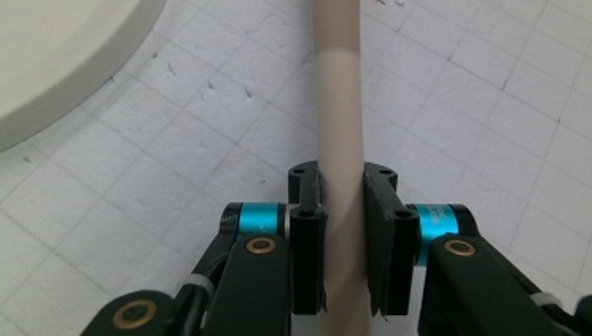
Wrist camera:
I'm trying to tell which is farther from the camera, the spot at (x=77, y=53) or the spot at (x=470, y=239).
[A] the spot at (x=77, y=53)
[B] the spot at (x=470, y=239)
[A]
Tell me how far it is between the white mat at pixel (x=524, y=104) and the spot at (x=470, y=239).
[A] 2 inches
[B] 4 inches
[B]
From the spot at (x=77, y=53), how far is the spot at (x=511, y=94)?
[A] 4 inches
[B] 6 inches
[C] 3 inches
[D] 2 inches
[B]
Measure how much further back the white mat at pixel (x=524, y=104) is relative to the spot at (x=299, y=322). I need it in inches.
2 inches
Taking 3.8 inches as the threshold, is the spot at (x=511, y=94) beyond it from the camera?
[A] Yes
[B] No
[A]
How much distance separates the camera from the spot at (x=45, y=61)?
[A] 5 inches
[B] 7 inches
[A]
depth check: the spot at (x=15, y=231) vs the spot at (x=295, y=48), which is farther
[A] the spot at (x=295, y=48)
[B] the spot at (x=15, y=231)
[A]
